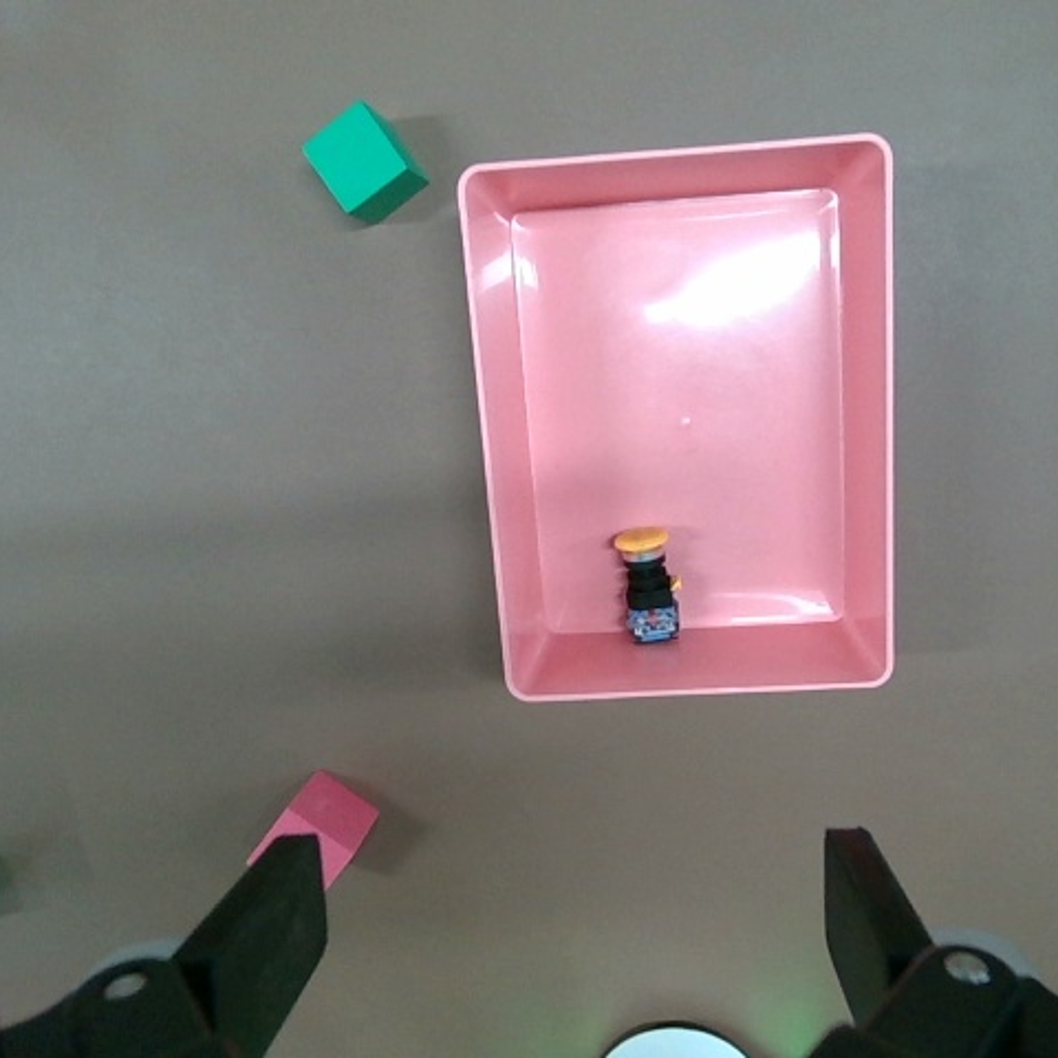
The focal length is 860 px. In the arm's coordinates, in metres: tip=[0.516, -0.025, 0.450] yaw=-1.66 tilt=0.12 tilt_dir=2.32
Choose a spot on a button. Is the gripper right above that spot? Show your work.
Button: pixel (646, 585)
Spot straight below the gripper: (659, 486)
Offset right in the picture ~ -0.008 m
Offset up in the picture ~ -0.064 m
Picture right, in the arm's axes = (cos(yaw), sin(yaw)) = (cos(-1.66), sin(-1.66)) = (-0.089, -0.996)
Picture up, in the arm's axes = (-sin(yaw), cos(yaw)) = (0.996, -0.089)
Move = offset right * picture right + offset up * picture up = -0.008 * (-0.089, -0.996) + (-0.064) * (0.996, -0.089) = (-0.063, 0.014) m
New position = tip + move = (0.516, -0.025) + (-0.063, 0.014) = (0.453, -0.011) m
Distance to move = sqrt((-0.063)**2 + 0.014**2) = 0.065 m
Lined up (within 0.02 m)? 0.065 >= 0.02, so no
